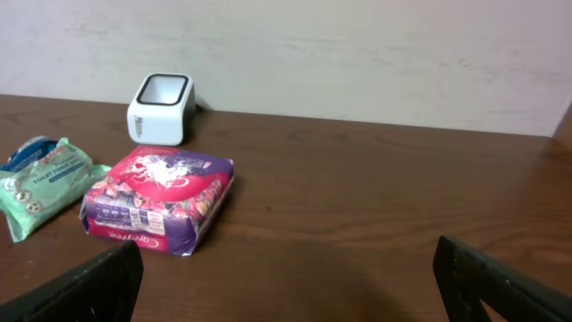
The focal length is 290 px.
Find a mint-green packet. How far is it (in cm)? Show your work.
Position in the image: (40, 188)
Edges: (30, 163), (63, 207)
Size in the image = sqrt((63 - 30)^2 + (207 - 163)^2) = 55 px
Actual size: about 5.8 cm
Distance from the camera = focal length * actual size / size in the image = 290 * 5.8 / 55 = 30.6 cm
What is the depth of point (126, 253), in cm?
8.6
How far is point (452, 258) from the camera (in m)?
0.09
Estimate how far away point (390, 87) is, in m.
0.56
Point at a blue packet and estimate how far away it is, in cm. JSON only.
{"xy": [38, 147], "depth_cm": 37.8}
